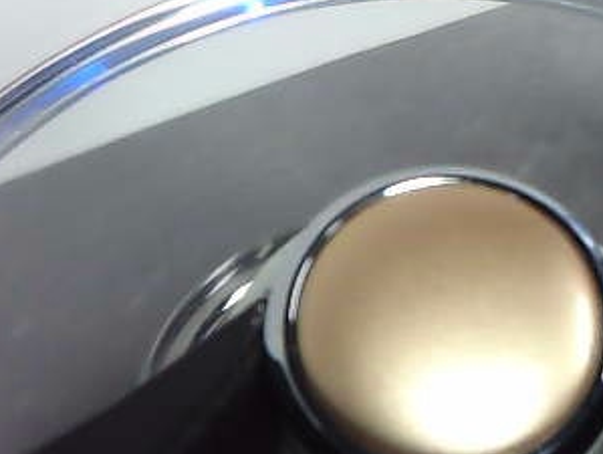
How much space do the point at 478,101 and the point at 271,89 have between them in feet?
0.702

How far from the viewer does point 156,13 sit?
0.198 meters

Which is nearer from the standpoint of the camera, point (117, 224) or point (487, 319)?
point (487, 319)

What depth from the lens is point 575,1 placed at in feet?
0.668

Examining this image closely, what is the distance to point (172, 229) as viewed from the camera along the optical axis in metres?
0.765

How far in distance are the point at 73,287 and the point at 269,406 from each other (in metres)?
0.633

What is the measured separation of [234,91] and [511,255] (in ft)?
2.763

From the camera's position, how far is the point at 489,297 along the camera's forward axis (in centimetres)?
10.4

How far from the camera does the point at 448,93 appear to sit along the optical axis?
2.802 ft

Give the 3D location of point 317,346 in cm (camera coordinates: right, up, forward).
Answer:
(0.2, -1.3, 10.5)

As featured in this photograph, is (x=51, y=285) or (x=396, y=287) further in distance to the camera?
(x=51, y=285)

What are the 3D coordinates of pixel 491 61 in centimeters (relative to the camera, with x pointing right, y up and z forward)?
(18.6, 16.3, 88.3)

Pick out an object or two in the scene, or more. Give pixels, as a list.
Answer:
- glass lid (152,194)

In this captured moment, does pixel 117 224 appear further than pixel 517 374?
Yes

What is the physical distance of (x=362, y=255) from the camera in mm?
111

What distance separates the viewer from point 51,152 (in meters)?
0.878

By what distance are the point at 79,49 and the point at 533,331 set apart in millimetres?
127

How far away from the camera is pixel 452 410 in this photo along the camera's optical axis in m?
0.097
